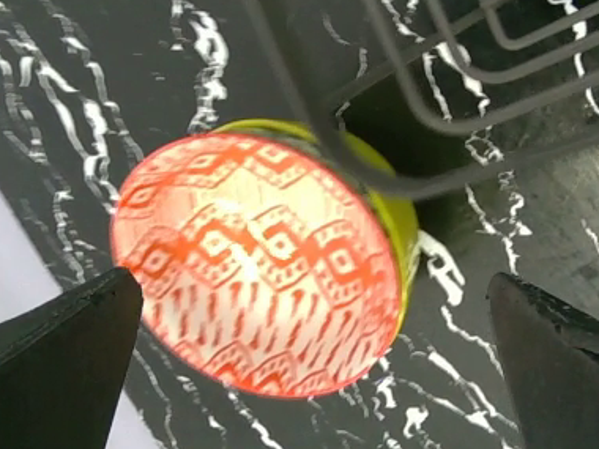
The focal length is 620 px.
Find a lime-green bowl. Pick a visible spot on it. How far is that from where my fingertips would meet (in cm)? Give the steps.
Where the fingertips would meet: at (314, 279), depth ≈ 14.9 cm
Lime-green bowl: at (265, 265), depth ≈ 28.4 cm
Forward = object depth − fingertip depth = 28.4 − 14.9 = 13.5 cm
Right of the fingertips ≈ -2.4 cm
Down from the fingertips ≈ 1.1 cm
Straight-line distance = √(forward² + right² + down²) = √(13.5² + (-2.4)² + 1.1²) = 13.8 cm
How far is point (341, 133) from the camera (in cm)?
25.9
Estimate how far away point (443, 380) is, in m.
0.292
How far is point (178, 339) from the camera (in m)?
0.265
